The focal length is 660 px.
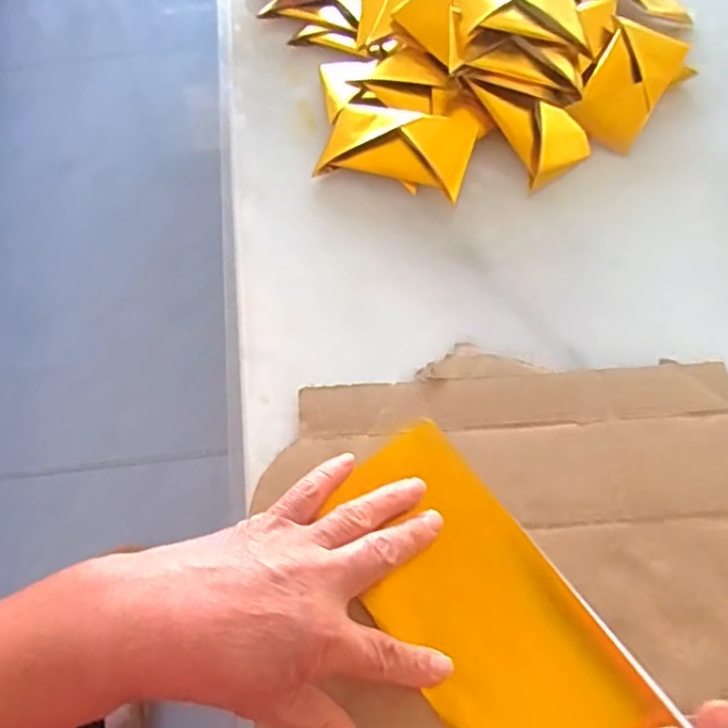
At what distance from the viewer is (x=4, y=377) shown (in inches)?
34.73

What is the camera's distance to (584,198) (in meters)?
0.467

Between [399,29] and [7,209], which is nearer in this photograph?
[399,29]

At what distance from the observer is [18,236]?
987 millimetres

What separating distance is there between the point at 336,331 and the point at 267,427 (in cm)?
7.6

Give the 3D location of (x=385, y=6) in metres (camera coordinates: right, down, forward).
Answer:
(0.016, -0.284, 0.521)

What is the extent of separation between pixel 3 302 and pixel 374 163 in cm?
70.5

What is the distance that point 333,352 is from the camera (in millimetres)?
409

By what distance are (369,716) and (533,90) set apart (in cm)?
42.2

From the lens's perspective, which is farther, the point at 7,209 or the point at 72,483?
the point at 7,209

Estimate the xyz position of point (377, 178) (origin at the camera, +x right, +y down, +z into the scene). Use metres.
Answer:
(0.009, -0.135, 0.478)

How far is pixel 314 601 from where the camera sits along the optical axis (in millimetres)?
283

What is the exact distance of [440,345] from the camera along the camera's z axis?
0.413 m

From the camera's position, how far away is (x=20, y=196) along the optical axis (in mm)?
1016

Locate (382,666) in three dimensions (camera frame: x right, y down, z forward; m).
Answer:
(0.008, 0.138, 0.302)

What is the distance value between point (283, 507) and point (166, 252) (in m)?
0.747

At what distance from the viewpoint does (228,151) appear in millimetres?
494

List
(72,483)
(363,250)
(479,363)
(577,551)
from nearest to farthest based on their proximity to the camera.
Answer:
(577,551)
(479,363)
(363,250)
(72,483)

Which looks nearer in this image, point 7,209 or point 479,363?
point 479,363

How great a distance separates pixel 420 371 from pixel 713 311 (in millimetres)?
188

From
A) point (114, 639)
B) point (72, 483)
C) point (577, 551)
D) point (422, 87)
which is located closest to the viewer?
point (114, 639)

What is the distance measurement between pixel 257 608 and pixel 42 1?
1726 mm

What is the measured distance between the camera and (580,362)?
1.334 feet
